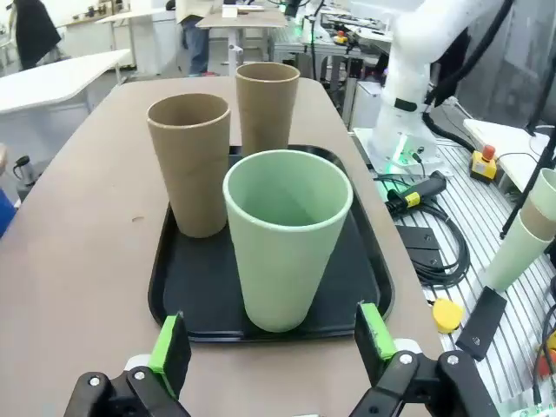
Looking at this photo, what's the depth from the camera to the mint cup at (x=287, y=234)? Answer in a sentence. It's roughly 18.1 centimeters from the lens.
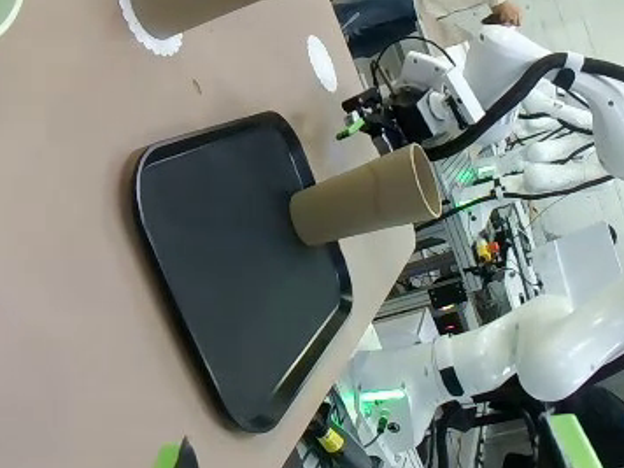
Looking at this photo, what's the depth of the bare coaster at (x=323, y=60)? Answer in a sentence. It's roughly 97.9 centimeters from the lens.
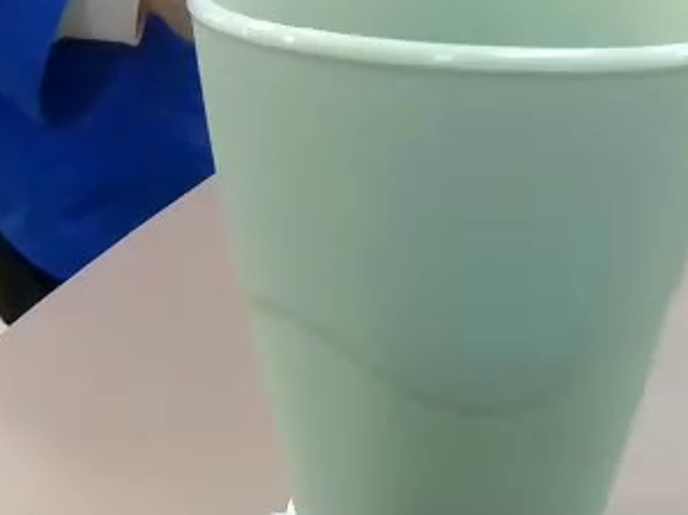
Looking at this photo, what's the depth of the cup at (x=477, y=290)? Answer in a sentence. It's roughly 10.5 centimeters from the lens.
